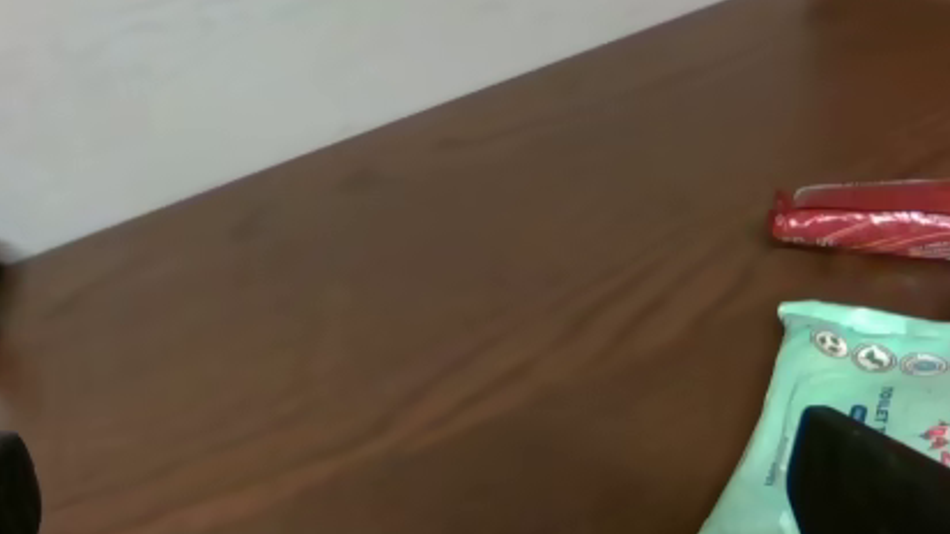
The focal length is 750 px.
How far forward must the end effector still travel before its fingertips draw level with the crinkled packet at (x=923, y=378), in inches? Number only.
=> 4.8
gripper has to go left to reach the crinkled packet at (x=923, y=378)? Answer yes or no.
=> no
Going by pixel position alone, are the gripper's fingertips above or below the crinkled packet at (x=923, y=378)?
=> below
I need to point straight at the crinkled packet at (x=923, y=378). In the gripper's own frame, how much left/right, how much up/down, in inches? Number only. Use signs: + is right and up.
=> 6.5, -2.9
